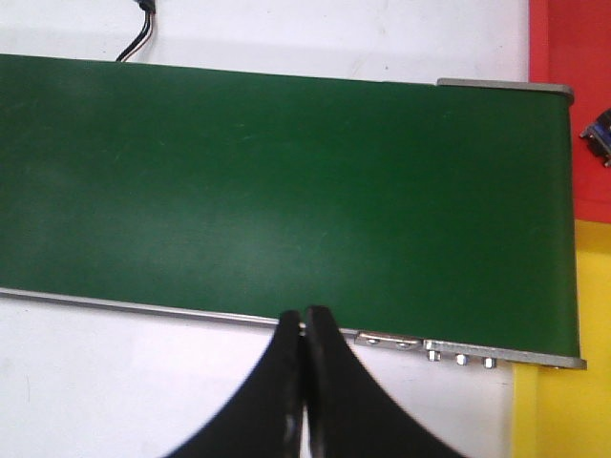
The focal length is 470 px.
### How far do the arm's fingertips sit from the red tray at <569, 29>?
14.7 in.

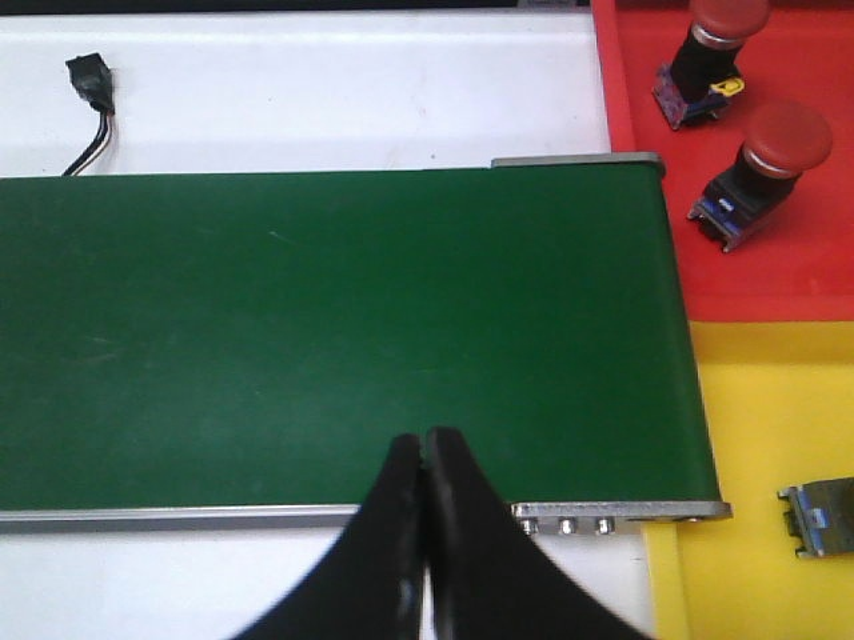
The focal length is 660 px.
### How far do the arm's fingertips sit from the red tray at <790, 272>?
12.2 in.

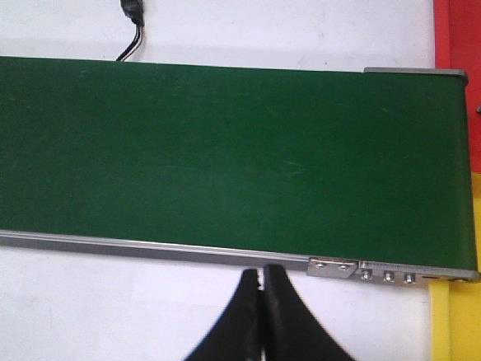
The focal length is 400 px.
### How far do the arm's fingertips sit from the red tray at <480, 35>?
16.2 in.

